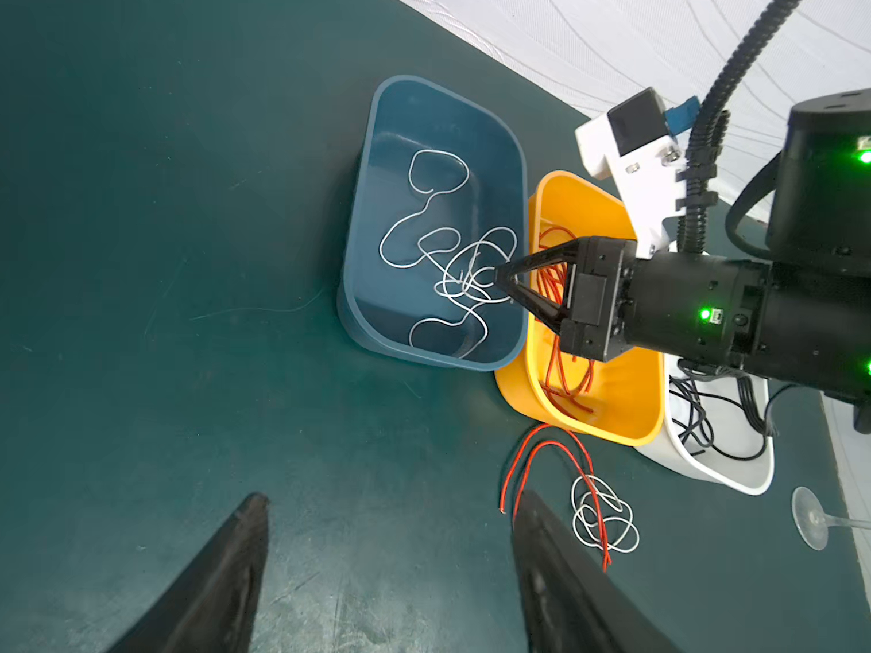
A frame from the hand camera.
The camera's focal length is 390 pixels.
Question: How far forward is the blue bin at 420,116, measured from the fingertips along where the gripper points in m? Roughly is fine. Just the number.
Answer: 0.35

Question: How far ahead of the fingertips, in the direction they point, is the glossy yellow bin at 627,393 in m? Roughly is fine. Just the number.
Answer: 0.25

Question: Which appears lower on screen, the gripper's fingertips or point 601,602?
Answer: point 601,602

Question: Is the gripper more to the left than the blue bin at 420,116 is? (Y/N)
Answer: Y

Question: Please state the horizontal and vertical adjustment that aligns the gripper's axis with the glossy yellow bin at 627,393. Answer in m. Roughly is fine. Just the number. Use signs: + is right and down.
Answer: [0.24, 0.17]

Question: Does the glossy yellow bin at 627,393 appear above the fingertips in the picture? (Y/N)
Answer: Y

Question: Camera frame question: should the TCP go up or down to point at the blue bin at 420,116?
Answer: up

